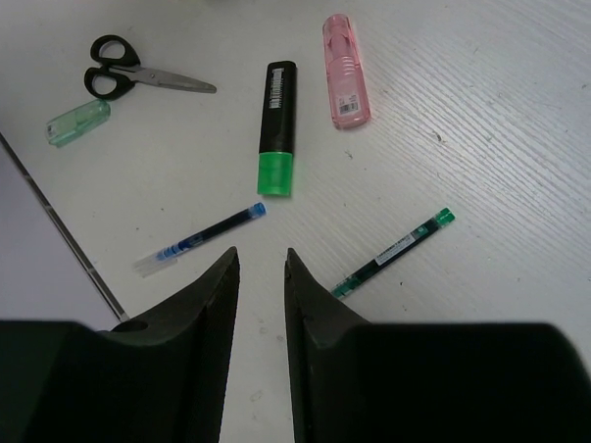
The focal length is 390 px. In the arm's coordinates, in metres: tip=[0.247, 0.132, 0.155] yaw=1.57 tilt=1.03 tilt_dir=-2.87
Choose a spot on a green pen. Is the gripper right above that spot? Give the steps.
Green pen: at (395, 252)
Where the gripper would land: (349, 251)
Gap right in the picture ≈ 0.034 m
Gap up in the picture ≈ 0.000 m
Picture right, in the arm's axes = (cos(yaw), sin(yaw)) = (cos(1.57), sin(1.57)) = (0.001, 1.000)
Picture up, in the arm's axes = (-sin(yaw), cos(yaw)) = (-1.000, 0.001)
Move = gap right · picture right + gap up · picture up = 0.034 · (0.001, 1.000) + 0.000 · (-1.000, 0.001) = (0.000, 0.034) m
Target = tip + move = (0.247, 0.132) + (0.000, 0.034) = (0.247, 0.166) m
Distance to move = √(0.000² + 0.034²) = 0.034 m
Lined up (within 0.02 m)? 0.034 ≥ 0.02, so no
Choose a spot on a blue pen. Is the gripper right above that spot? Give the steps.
Blue pen: at (204, 238)
Where the gripper would land: (349, 251)
Gap right in the picture ≈ -0.123 m
Gap up in the picture ≈ 0.009 m
Picture right, in the arm's axes = (cos(yaw), sin(yaw)) = (cos(1.57), sin(1.57)) = (0.001, 1.000)
Picture up, in the arm's axes = (-sin(yaw), cos(yaw)) = (-1.000, 0.001)
Move = gap right · picture right + gap up · picture up = -0.123 · (0.001, 1.000) + 0.009 · (-1.000, 0.001) = (-0.009, -0.123) m
Target = tip + move = (0.247, 0.132) + (-0.009, -0.123) = (0.238, 0.009) m
Distance to move = √((-0.009)² + (-0.123)²) = 0.123 m
Lined up (within 0.02 m)? 0.123 ≥ 0.02, so no
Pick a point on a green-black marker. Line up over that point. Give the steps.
Green-black marker: at (277, 123)
Where the gripper would land: (349, 251)
Gap right in the picture ≈ -0.050 m
Gap up in the picture ≈ 0.097 m
Picture right, in the arm's axes = (cos(yaw), sin(yaw)) = (cos(1.57), sin(1.57)) = (0.001, 1.000)
Picture up, in the arm's axes = (-sin(yaw), cos(yaw)) = (-1.000, 0.001)
Move = gap right · picture right + gap up · picture up = -0.050 · (0.001, 1.000) + 0.097 · (-1.000, 0.001) = (-0.097, -0.050) m
Target = tip + move = (0.247, 0.132) + (-0.097, -0.050) = (0.150, 0.082) m
Distance to move = √((-0.097)² + (-0.050)²) = 0.109 m
Lined up already (within 0.02 m)? 0.109 ≥ 0.02, so no
